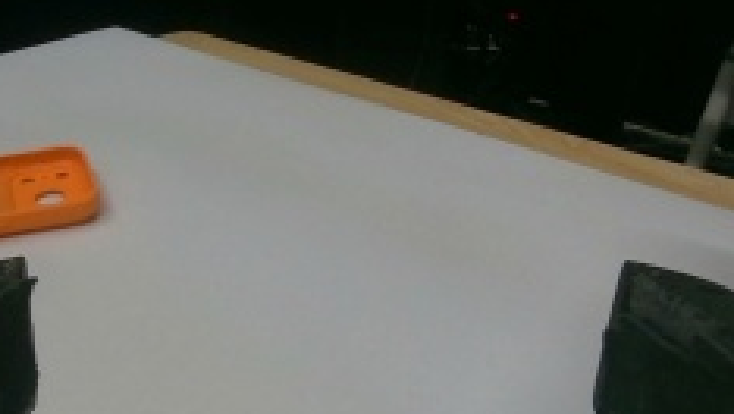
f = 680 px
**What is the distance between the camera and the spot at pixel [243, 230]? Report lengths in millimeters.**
~350mm

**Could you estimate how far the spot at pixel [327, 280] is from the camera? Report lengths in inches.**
~13in

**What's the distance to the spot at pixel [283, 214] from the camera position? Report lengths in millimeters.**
~370mm

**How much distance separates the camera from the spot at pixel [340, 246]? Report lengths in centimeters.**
~35cm

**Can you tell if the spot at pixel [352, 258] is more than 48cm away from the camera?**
no

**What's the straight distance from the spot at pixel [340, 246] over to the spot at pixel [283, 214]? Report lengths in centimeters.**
~4cm

